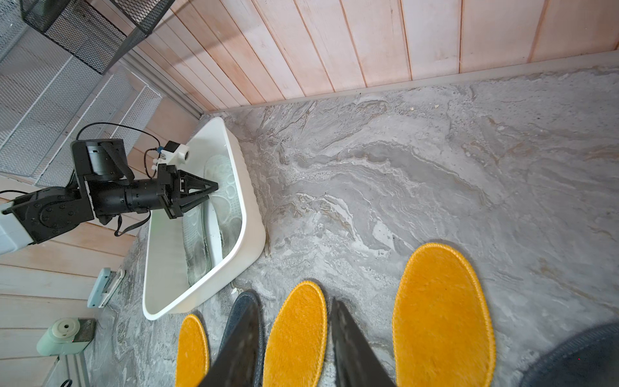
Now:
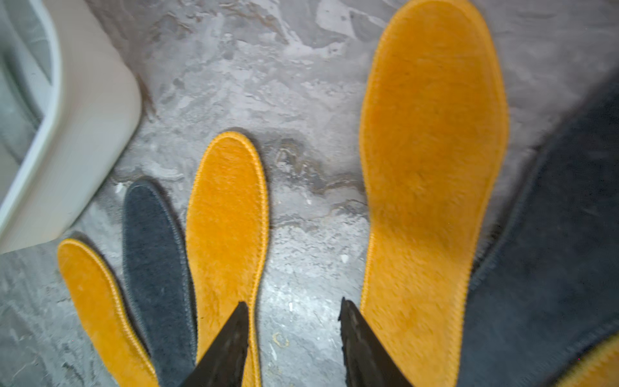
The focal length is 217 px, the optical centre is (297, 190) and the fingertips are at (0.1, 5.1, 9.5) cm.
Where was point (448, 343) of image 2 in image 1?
out of view
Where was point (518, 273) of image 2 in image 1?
out of view
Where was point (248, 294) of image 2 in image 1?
out of view
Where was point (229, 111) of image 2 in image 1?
[313, 267]
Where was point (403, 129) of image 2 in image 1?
[421, 322]
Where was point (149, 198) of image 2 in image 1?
[251, 306]
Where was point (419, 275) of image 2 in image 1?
out of view
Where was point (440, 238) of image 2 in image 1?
out of view
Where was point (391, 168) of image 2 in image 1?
[412, 348]
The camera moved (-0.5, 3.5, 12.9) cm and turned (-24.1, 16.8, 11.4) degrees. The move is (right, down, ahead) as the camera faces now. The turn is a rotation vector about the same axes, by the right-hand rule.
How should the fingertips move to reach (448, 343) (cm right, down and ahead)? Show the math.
Same point in image 1: out of view, so can't triangulate
Estimated depth ~ 13.3 cm
Right of the camera ~ 9.4 cm
Down from the camera ~ 8.8 cm
From the fingertips = (right, down, depth) - fingertips = (9.4, 8.8, 13.3) - (0.1, 5.1, 9.5) = (9.3, 3.7, 3.8) cm
Between the fingers? no
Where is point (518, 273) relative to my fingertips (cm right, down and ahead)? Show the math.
Same point in image 1: out of view, so can't triangulate
Estimated depth ~ 12.4 cm
Right of the camera ~ 12.7 cm
Down from the camera ~ 4.4 cm
From the fingertips = (right, down, depth) - fingertips = (12.7, 4.4, 12.4) - (0.1, 5.1, 9.5) = (12.6, -0.7, 2.9) cm
Between the fingers? no
